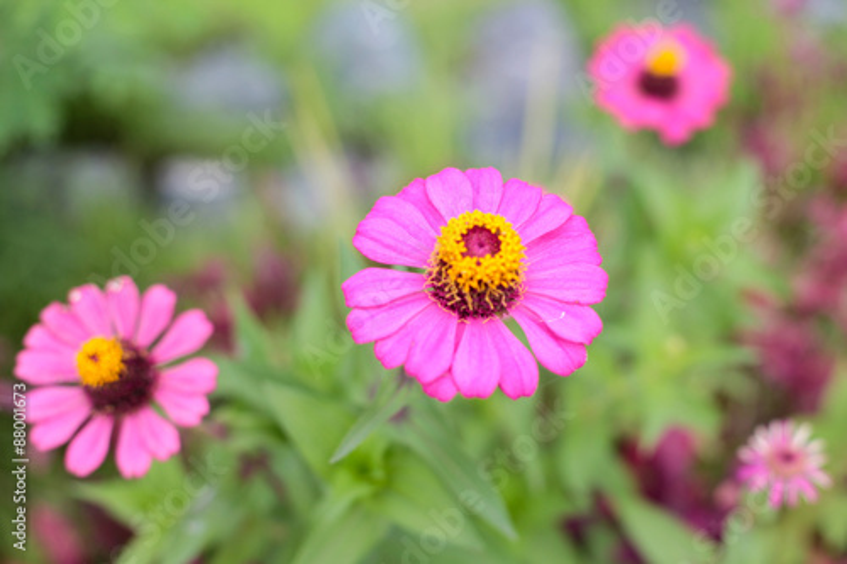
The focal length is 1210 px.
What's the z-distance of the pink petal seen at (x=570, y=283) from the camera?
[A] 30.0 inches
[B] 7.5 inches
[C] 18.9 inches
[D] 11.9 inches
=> [D]
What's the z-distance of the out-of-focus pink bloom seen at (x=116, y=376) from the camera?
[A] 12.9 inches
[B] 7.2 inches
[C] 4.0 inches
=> [A]
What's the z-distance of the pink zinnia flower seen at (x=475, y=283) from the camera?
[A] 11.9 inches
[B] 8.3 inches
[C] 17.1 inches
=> [A]
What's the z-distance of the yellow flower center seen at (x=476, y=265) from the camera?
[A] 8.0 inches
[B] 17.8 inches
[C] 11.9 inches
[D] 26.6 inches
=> [C]
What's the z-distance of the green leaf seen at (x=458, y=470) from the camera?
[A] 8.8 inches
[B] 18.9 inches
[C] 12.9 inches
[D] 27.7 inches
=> [C]
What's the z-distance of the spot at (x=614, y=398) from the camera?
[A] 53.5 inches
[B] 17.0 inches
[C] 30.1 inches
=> [B]
